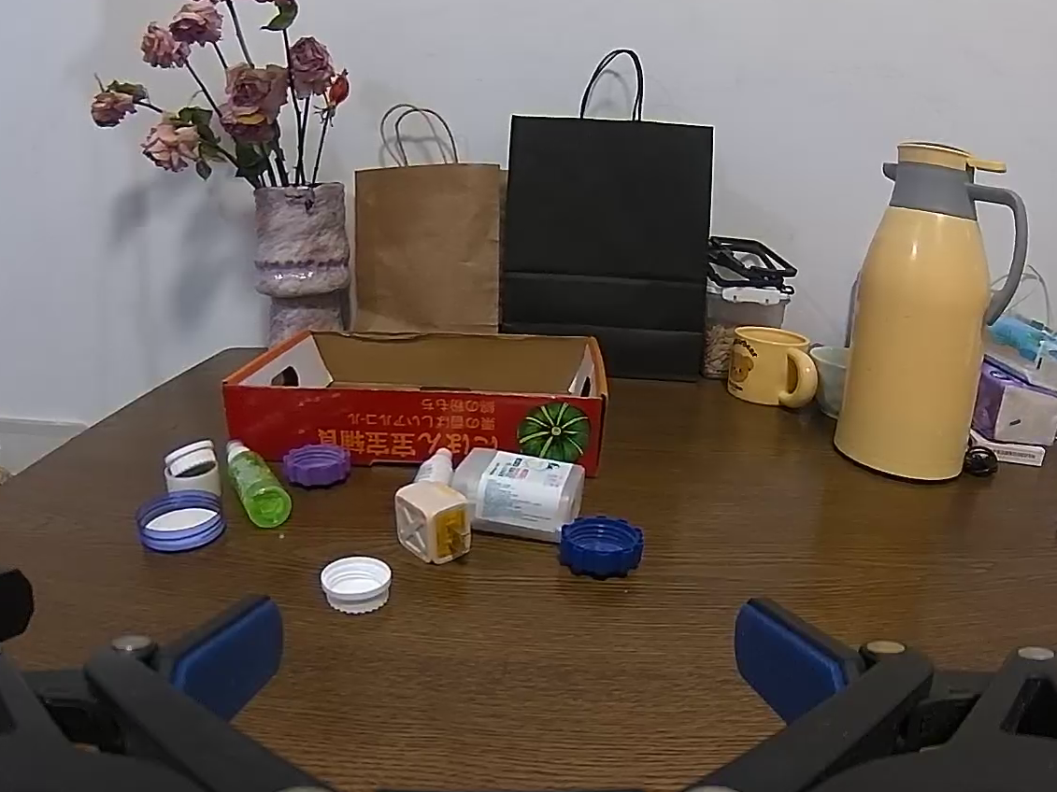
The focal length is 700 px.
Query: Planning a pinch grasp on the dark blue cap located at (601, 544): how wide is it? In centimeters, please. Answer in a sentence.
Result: The dark blue cap located at (601, 544) is roughly 5.3 centimeters across.
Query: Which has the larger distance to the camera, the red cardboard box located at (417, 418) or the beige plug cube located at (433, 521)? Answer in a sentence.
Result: Measured from the camera, the farther of the red cardboard box located at (417, 418) and the beige plug cube located at (433, 521) is the red cardboard box.
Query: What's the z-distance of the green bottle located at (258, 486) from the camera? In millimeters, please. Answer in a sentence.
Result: The green bottle located at (258, 486) is at a depth of 474 millimeters.
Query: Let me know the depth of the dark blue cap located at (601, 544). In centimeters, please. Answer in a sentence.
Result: The z-distance from the camera to the dark blue cap located at (601, 544) is 44.0 centimeters.
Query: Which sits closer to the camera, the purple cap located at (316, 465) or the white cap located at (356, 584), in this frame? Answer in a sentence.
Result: The purple cap located at (316, 465) and the white cap located at (356, 584) differ in depth, and the closer of them is the white cap.
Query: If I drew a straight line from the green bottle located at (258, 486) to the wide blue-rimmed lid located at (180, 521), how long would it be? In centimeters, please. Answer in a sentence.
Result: The distance separating the green bottle located at (258, 486) and the wide blue-rimmed lid located at (180, 521) is roughly 6.6 centimeters.
